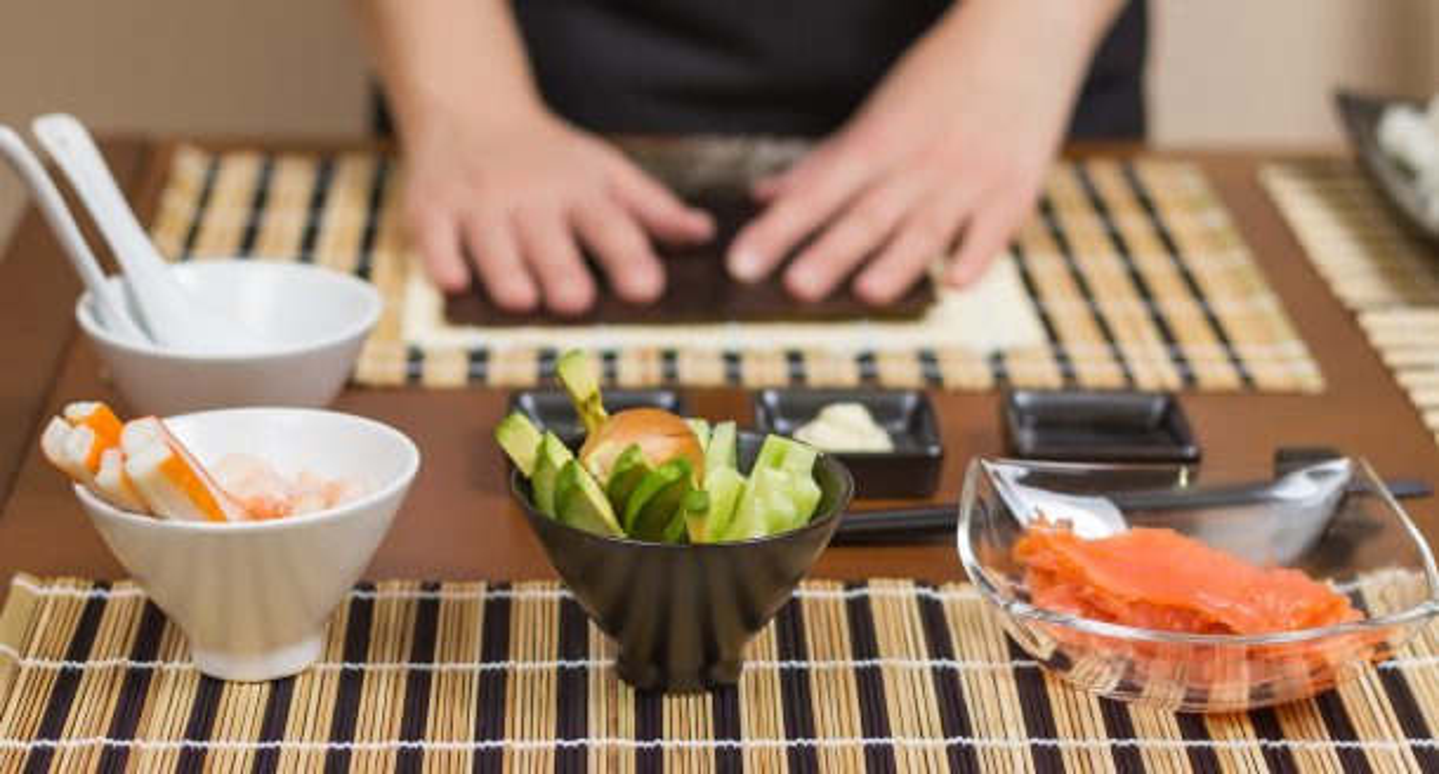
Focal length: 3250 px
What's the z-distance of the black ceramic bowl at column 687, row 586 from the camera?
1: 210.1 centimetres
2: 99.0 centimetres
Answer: 2: 99.0 centimetres
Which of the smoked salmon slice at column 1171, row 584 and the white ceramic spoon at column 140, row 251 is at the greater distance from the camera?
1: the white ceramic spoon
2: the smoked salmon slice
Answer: 1: the white ceramic spoon
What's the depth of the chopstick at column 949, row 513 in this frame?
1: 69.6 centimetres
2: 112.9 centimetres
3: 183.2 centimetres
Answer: 2: 112.9 centimetres
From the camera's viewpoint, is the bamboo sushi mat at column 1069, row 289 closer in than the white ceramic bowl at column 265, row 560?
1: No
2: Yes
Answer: 1: No
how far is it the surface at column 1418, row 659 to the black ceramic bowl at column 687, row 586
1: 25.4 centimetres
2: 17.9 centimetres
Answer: 1: 25.4 centimetres
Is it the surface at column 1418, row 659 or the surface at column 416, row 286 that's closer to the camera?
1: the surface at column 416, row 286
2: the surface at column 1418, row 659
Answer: 2: the surface at column 1418, row 659
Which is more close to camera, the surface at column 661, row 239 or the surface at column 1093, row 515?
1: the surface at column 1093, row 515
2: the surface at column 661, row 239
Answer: 1: the surface at column 1093, row 515
